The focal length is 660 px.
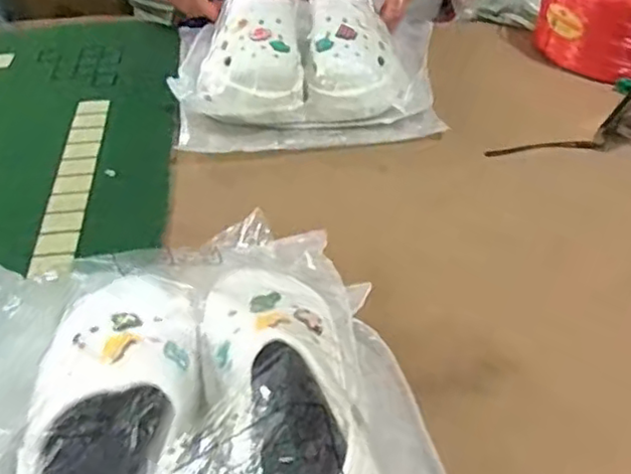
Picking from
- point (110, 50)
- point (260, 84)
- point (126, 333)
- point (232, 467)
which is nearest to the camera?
point (232, 467)

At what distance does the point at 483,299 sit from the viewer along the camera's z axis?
23.93 inches

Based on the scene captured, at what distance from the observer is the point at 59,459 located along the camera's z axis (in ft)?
1.343

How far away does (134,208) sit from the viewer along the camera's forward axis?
0.699 m

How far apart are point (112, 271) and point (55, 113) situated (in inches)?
14.07

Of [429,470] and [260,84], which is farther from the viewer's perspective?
[260,84]

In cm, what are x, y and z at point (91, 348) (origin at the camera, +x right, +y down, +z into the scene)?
(-15.4, 7.6, 47.9)

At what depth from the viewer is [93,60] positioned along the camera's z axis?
90.1 centimetres

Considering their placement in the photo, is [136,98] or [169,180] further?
[136,98]

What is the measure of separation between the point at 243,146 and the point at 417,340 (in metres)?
0.332

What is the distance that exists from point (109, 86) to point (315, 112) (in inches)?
10.70

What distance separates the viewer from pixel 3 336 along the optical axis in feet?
1.636

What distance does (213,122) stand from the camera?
0.792 m

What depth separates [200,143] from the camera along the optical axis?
77.5 centimetres

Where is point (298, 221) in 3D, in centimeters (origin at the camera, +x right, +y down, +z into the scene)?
(-1.7, -1.6, 67.2)

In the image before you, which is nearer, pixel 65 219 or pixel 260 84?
pixel 65 219

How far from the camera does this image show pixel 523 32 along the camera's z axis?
3.235ft

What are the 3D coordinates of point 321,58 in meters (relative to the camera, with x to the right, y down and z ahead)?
(0.007, -0.214, 0.780)

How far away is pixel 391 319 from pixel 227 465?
239 millimetres

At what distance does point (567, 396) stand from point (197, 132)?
49.4 cm

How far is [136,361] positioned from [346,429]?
150 mm

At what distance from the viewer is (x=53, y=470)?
0.406 m

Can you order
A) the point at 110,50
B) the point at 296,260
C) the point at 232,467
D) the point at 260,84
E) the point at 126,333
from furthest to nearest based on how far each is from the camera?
the point at 110,50 > the point at 260,84 > the point at 296,260 > the point at 126,333 > the point at 232,467
